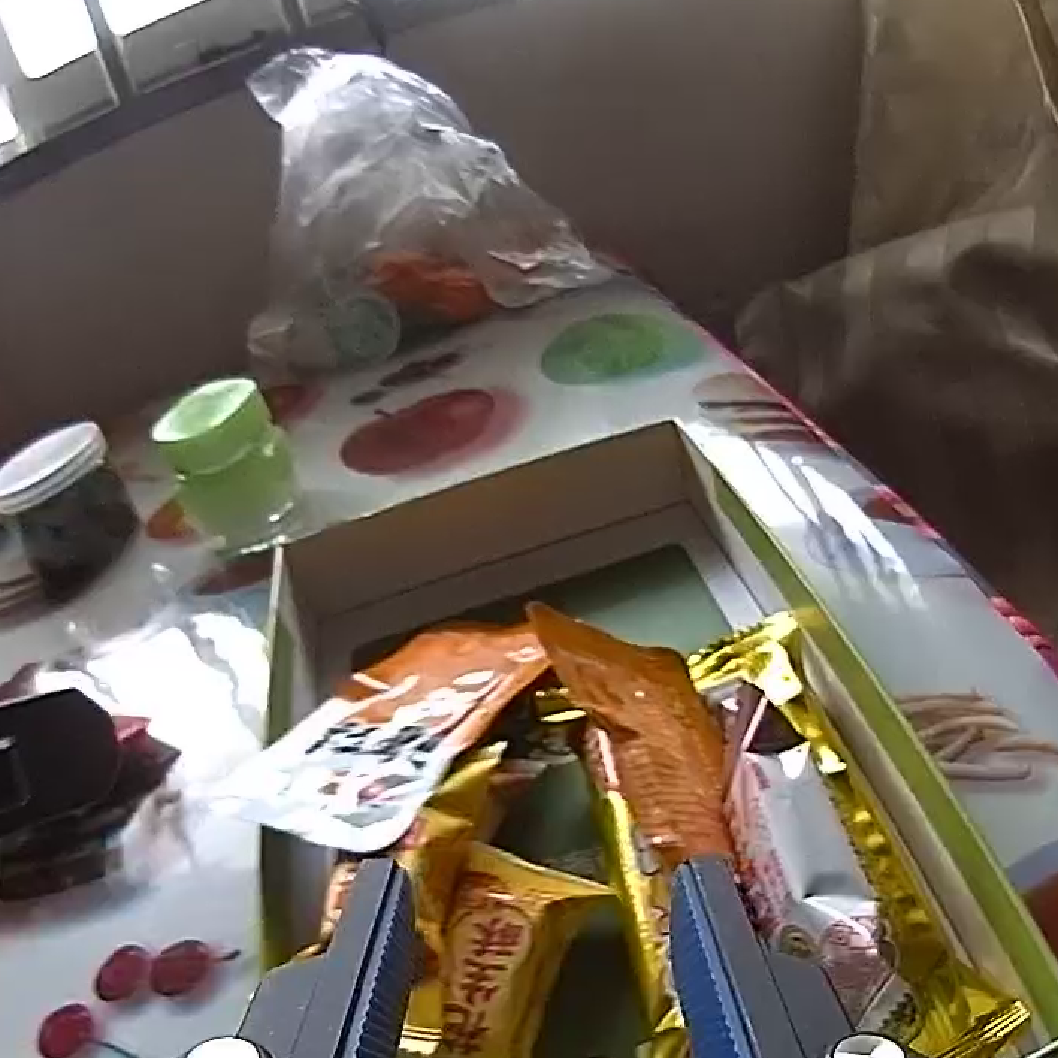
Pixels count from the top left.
Input: How wide is the green jar at (233, 461), for grasping purposes (centimeters)?
Output: 5.4 centimeters
